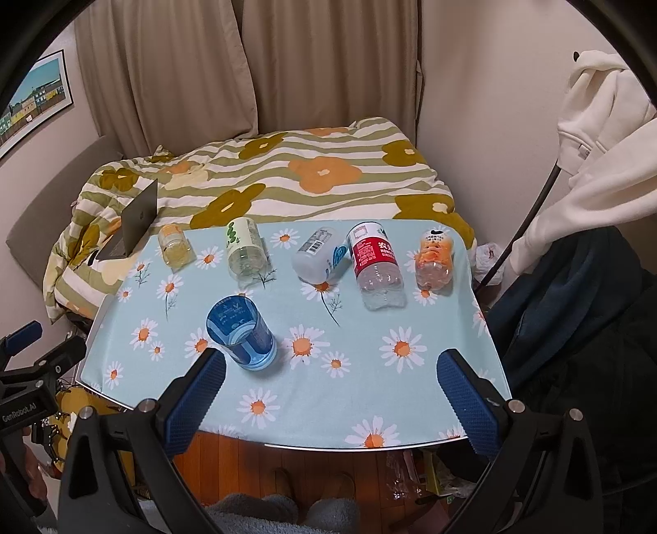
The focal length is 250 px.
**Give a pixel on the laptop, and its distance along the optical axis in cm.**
x=134, y=224, 74.3 centimeters

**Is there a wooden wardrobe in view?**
No

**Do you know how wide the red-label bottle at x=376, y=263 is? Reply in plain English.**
The real-world width of the red-label bottle at x=376, y=263 is close to 6.1 centimeters.

